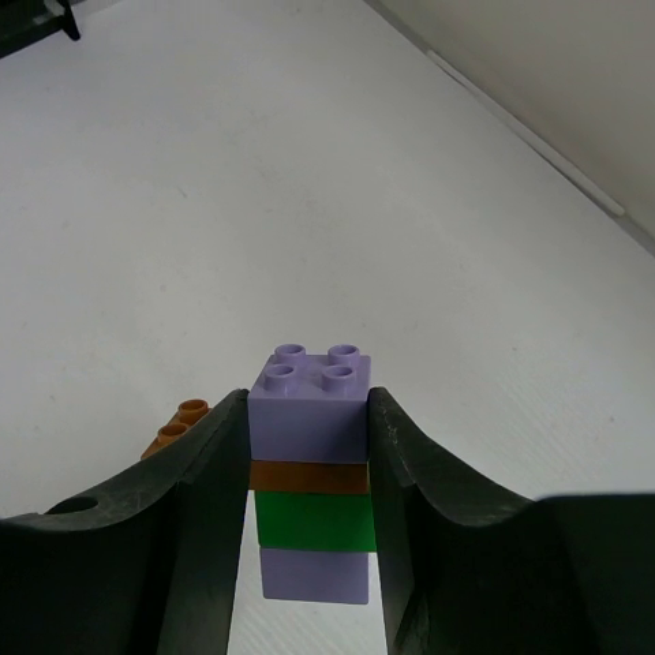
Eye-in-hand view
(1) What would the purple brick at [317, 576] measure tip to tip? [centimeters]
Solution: 3.1 cm
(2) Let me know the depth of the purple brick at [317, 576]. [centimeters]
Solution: 15.6 cm
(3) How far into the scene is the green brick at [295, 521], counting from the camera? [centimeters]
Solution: 14.9 cm
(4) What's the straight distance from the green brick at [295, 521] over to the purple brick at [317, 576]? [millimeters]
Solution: 20 mm
